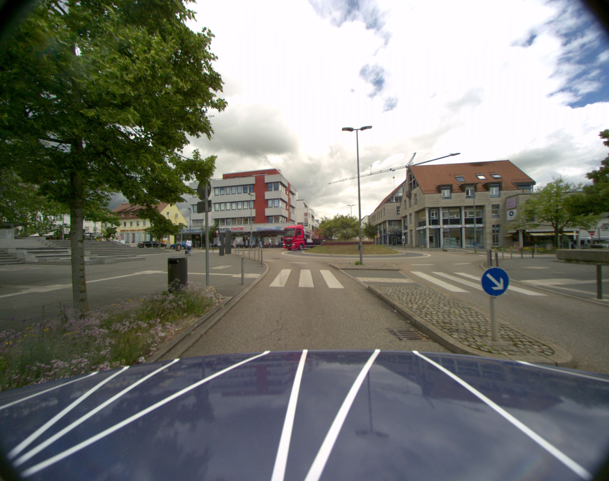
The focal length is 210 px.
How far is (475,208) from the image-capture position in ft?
119

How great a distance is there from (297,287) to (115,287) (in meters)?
6.28

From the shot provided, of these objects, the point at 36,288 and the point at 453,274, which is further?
the point at 453,274

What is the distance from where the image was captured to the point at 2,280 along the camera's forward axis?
8309mm

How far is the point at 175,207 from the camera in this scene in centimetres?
446

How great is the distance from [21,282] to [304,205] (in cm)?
6010

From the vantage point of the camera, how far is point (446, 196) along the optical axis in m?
36.4

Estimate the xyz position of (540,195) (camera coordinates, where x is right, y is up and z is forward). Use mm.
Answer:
(31061, 6213, 28343)

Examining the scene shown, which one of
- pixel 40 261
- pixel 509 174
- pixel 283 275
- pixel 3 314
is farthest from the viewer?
pixel 509 174

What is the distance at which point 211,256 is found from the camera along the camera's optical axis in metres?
21.1

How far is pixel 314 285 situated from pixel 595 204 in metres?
25.5

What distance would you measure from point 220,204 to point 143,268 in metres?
39.7

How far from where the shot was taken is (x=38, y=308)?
5.16 meters

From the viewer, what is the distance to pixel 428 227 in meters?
36.8

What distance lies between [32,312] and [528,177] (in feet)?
187

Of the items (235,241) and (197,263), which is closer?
(197,263)

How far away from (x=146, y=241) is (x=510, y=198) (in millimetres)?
47638

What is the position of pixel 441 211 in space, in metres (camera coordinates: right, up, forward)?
(23.27, 5.30, 36.70)

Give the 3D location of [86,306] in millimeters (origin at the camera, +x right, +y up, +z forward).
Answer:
(-5446, -1571, 5319)

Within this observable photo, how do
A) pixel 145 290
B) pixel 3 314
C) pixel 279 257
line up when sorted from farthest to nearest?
1. pixel 279 257
2. pixel 145 290
3. pixel 3 314

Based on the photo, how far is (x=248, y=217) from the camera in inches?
1880

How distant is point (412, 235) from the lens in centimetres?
4380

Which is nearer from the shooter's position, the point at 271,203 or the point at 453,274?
the point at 453,274
